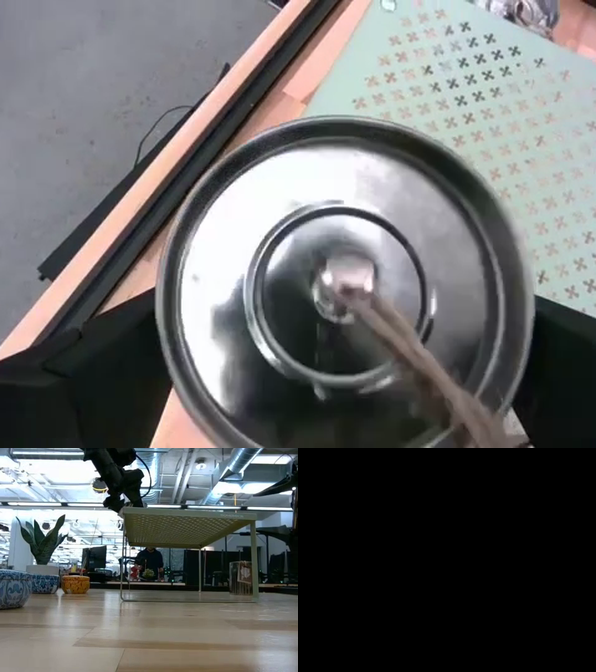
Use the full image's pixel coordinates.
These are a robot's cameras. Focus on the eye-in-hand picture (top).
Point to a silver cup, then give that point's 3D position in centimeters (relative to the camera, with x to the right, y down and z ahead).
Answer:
(343, 285), at (1.0, 1.3, 8.6)

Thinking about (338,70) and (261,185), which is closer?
(261,185)

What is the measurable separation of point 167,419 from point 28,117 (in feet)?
4.239

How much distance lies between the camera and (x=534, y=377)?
0.082 m

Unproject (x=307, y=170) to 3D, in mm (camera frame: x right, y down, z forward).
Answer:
(2, -12, 95)

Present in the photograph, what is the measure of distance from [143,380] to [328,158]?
2.46 inches

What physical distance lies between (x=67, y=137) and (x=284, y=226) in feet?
4.491

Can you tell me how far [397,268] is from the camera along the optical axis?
8.9 centimetres

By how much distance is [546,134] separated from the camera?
0.744 ft

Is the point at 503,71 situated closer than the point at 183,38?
Yes

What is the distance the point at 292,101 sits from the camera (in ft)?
1.302

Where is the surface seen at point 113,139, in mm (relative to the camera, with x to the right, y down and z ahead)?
(-573, -260, 1245)

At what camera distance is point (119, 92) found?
130.0cm

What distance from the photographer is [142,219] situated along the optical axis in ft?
1.082

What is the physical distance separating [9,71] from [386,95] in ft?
4.928

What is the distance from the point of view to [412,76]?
0.768 ft

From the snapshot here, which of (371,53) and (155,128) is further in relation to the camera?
(155,128)

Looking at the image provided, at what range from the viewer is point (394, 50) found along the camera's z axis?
239mm
